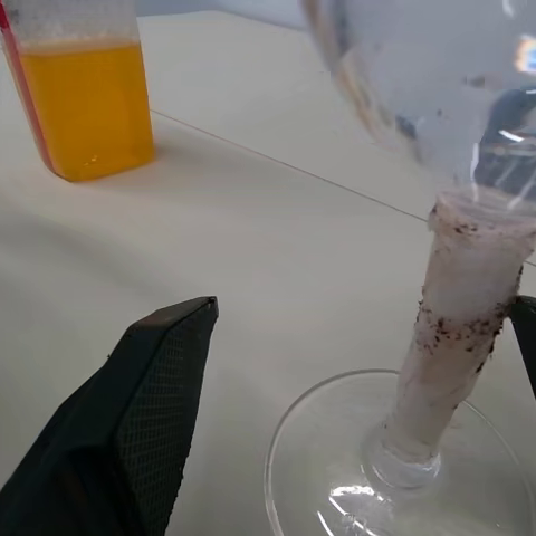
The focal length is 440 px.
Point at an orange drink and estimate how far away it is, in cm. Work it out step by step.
Location: (84, 106)
Endpoints: (18, 93), (144, 73)
Size in the image = sqrt((144 - 18)^2 + (93 - 73)^2) = 128 px
Actual size: about 5.9 cm
Distance = focal length * actual size / size in the image = 440 * 5.9 / 128 = 20.3 cm
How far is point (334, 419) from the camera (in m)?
0.117
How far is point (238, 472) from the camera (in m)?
0.101
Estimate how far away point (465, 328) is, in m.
0.076
